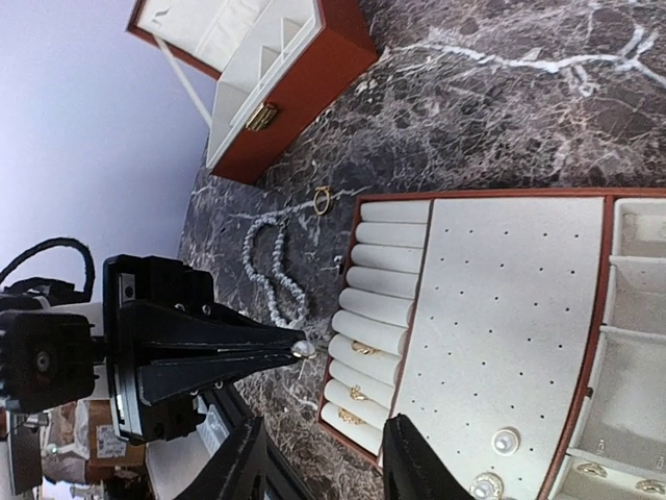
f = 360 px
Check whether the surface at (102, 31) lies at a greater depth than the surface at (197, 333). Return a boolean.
True
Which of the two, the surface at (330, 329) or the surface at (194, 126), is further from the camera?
The surface at (194, 126)
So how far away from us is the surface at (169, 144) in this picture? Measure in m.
0.691 m
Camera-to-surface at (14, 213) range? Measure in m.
0.533 m
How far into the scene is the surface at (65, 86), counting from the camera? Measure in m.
0.538 m
